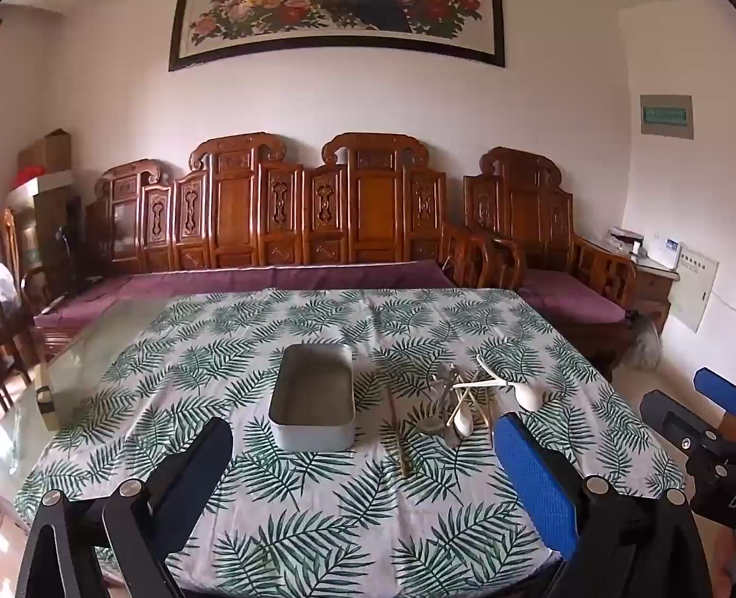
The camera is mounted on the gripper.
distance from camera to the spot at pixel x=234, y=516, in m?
About 0.308 m.
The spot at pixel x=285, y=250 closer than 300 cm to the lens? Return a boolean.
true
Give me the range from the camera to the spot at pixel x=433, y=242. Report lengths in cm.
Looks like 160.1 cm.
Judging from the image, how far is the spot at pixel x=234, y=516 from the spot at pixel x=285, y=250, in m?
About 1.366 m apart.
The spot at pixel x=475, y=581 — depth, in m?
Depth: 0.243 m.
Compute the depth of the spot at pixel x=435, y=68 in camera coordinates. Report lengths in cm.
138.2 cm from the camera.
